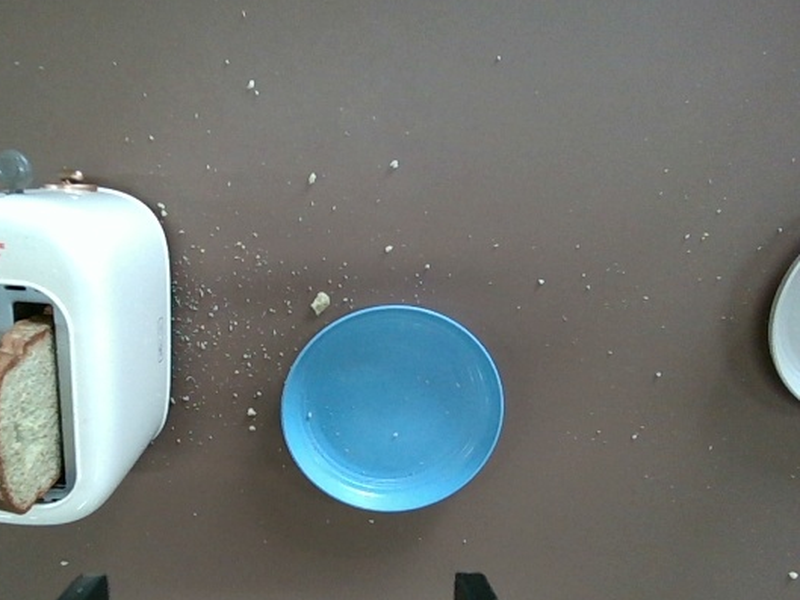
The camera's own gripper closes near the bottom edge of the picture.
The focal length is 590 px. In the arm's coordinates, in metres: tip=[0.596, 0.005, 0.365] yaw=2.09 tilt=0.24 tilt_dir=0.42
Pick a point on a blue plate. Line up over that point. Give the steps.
Blue plate: at (395, 395)
Where the gripper would land: (317, 300)
Gap right in the picture ~ 0.069 m
Gap up in the picture ~ -0.089 m
Picture right, in the arm's axes = (cos(yaw), sin(yaw)) = (cos(2.09), sin(2.09)) = (-0.496, 0.868)
Picture up, in the arm's axes = (-sin(yaw), cos(yaw)) = (-0.868, -0.496)
Move = gap right * picture right + gap up * picture up = 0.069 * (-0.496, 0.868) + (-0.089) * (-0.868, -0.496) = (0.043, 0.104) m
Target = tip + move = (0.596, 0.005) + (0.043, 0.104) = (0.639, 0.109) m
Length of the move = sqrt(0.043**2 + 0.104**2) = 0.113 m
Lined up to begin with (within 0.02 m)? 0.113 >= 0.02, so no
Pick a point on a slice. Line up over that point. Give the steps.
Slice: at (11, 395)
Where the gripper would land: (317, 300)
Gap right in the picture ~ -0.165 m
Gap up in the picture ~ -0.006 m
Picture right, in the arm's axes = (cos(yaw), sin(yaw)) = (cos(2.09), sin(2.09)) = (-0.496, 0.868)
Picture up, in the arm's axes = (-sin(yaw), cos(yaw)) = (-0.868, -0.496)
Move = gap right * picture right + gap up * picture up = -0.165 * (-0.496, 0.868) + (-0.006) * (-0.868, -0.496) = (0.087, -0.140) m
Target = tip + move = (0.596, 0.005) + (0.087, -0.140) = (0.683, -0.135) m
Length of the move = sqrt(0.087**2 + (-0.140)**2) = 0.165 m
Lined up to begin with (within 0.02 m)? 0.165 >= 0.02, so no
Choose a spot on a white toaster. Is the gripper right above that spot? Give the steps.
White toaster: at (71, 248)
Where the gripper would land: (317, 300)
Gap right in the picture ~ -0.140 m
Gap up in the picture ~ 0.067 m
Picture right, in the arm's axes = (cos(yaw), sin(yaw)) = (cos(2.09), sin(2.09)) = (-0.496, 0.868)
Picture up, in the arm's axes = (-sin(yaw), cos(yaw)) = (-0.868, -0.496)
Move = gap right * picture right + gap up * picture up = -0.140 * (-0.496, 0.868) + 0.067 * (-0.868, -0.496) = (0.011, -0.155) m
Target = tip + move = (0.596, 0.005) + (0.011, -0.155) = (0.607, -0.150) m
Length of the move = sqrt(0.011**2 + (-0.155)**2) = 0.155 m
Lined up (within 0.02 m)? 0.155 >= 0.02, so no
